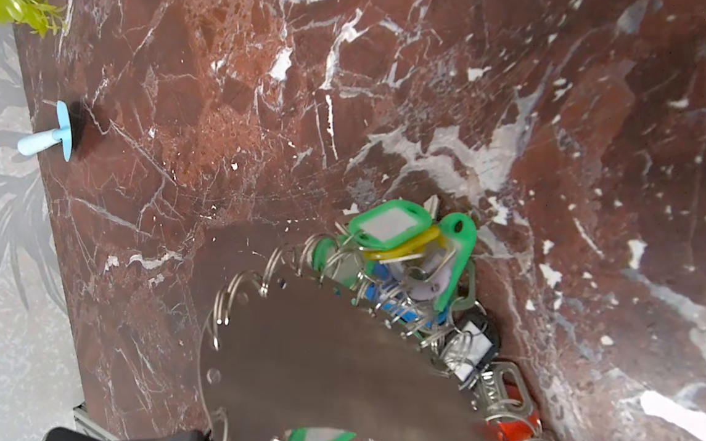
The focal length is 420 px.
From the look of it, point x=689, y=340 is 7 inches from the camera.
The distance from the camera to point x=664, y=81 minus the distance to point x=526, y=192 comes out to -1 inch.
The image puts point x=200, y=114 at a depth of 13 inches.
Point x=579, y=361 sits 8 inches from the camera.
